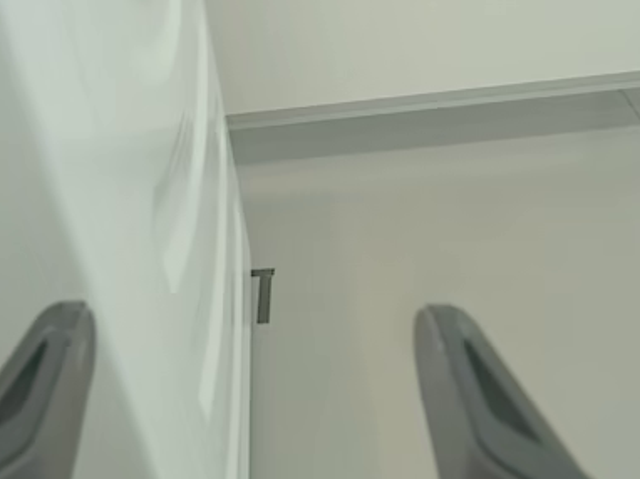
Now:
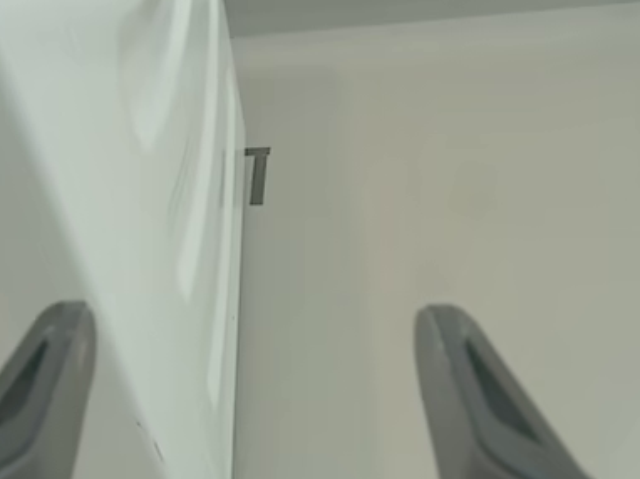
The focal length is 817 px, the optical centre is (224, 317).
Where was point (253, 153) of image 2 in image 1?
[259, 274]
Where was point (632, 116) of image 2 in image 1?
[609, 234]
